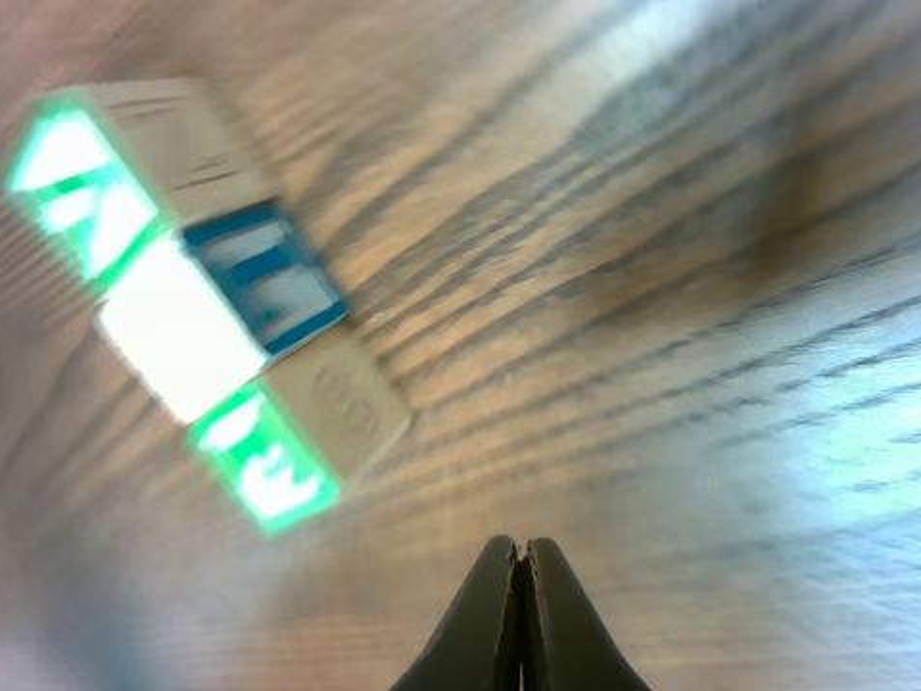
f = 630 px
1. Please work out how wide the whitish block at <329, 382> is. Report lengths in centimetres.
About 2.9 centimetres
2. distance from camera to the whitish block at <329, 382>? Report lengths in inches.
About 5.3 inches
